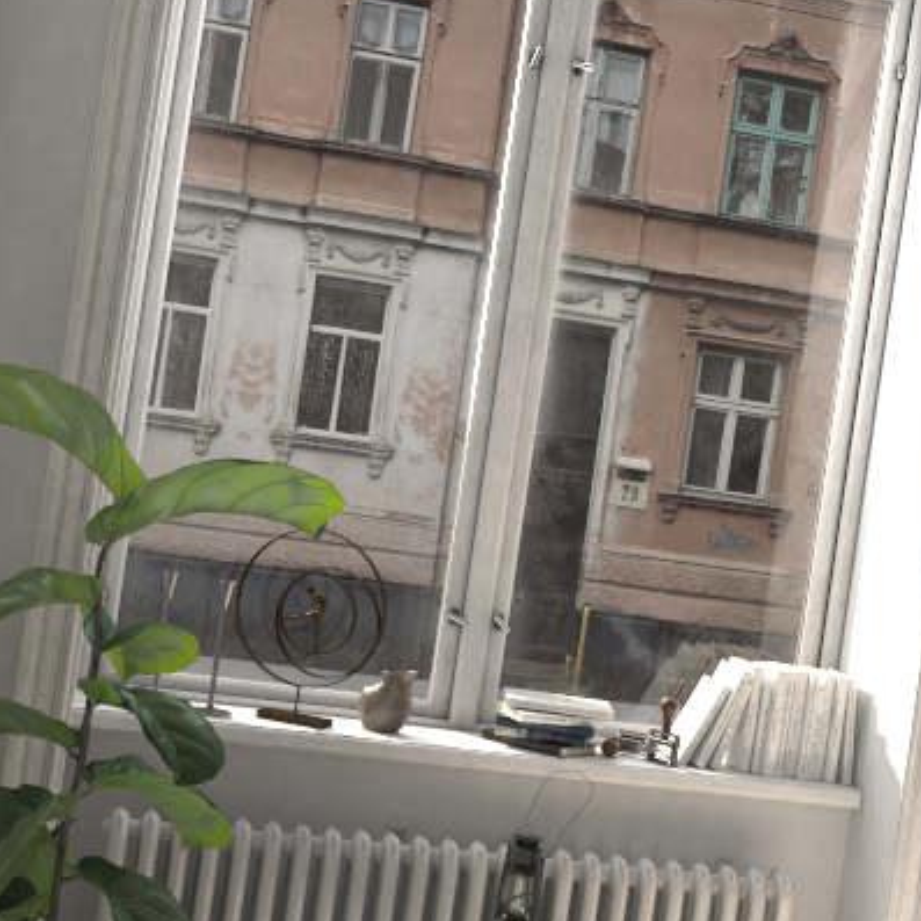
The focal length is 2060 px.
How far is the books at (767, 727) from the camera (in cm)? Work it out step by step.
Edge pixels: (778, 666), (765, 776)
Physical size ≈ 25.8 cm
Size in the image = √((778 - 765)² + (776 - 666)²) = 111 px
Distance from the camera = focal length · physical size / size in the image = 2060 · 25.8 / 111 = 478.8 cm
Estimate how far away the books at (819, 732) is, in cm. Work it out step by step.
Edge pixels: (827, 670), (819, 781)
Physical size ≈ 26.1 cm
Size in the image = √((827 - 819)² + (781 - 670)²) = 111 px
Distance from the camera = focal length · physical size / size in the image = 2060 · 26.1 / 111 = 484.4 cm
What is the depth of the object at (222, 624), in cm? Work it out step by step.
Edge pixels: (225, 581), (216, 718)
Physical size ≈ 29.5 cm
Size in the image = √((225 - 216)² + (718 - 581)²) = 137 px
Distance from the camera = focal length · physical size / size in the image = 2060 · 29.5 / 137 = 443.6 cm
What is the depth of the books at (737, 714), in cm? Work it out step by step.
Edge pixels: (756, 674), (715, 769)
Physical size ≈ 23.8 cm
Size in the image = √((756 - 715)² + (769 - 674)²) = 103 px
Distance from the camera = focal length · physical size / size in the image = 2060 · 23.8 / 103 = 476.0 cm
